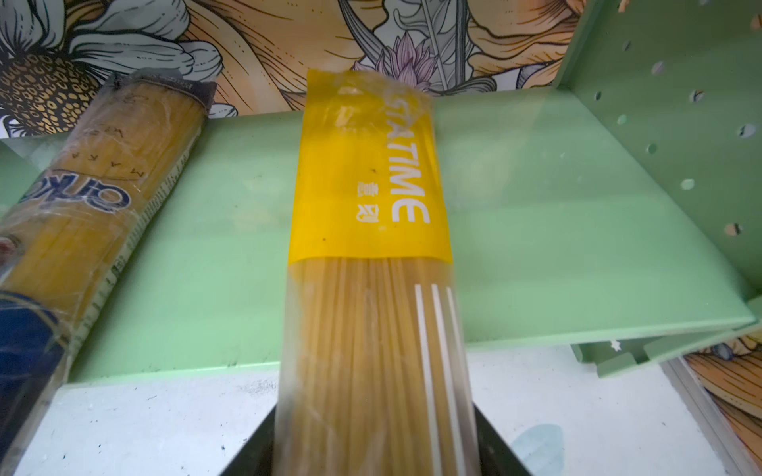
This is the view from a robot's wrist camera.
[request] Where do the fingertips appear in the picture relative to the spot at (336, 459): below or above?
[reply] The fingertips appear above the spot at (336, 459) in the picture.
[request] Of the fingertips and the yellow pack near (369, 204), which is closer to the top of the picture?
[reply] The yellow pack near (369, 204) is closer to the top edge than the fingertips.
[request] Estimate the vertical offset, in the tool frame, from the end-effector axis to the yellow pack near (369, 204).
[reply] Move the gripper 5.3 centimetres up.
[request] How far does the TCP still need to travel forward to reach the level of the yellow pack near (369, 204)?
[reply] That'd be 5.0 centimetres.
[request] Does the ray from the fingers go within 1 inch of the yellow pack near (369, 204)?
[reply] No.
